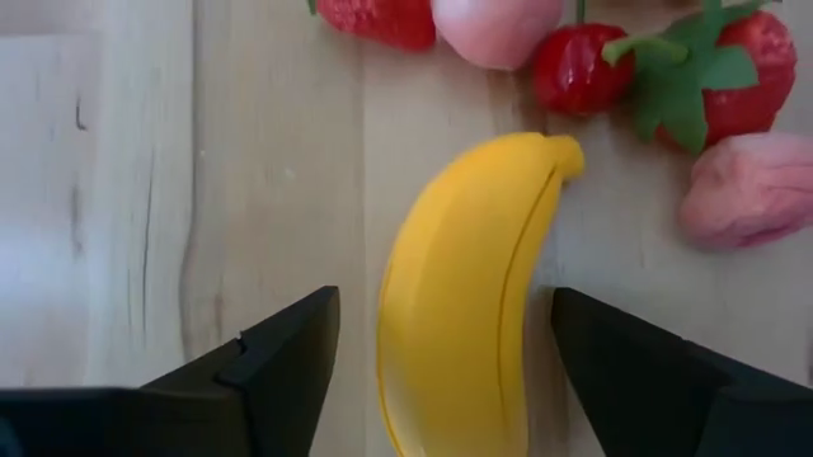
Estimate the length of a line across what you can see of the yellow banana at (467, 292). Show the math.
Real size: about 3.3 cm
Opposite edges: (383, 276), (525, 304)
Apparent size = sqrt((525 - 383)^2 + (304 - 276)^2) = 145 px
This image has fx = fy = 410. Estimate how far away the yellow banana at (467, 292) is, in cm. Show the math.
Depth = focal length * real size / apparent size = 410 * 3.3 / 145 = 9.3 cm
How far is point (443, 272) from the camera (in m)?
0.090
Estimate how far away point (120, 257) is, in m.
0.127
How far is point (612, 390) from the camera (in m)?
0.080
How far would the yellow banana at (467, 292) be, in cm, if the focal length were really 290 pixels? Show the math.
Depth = focal length * real size / apparent size = 290 * 3.3 / 145 = 6.6 cm
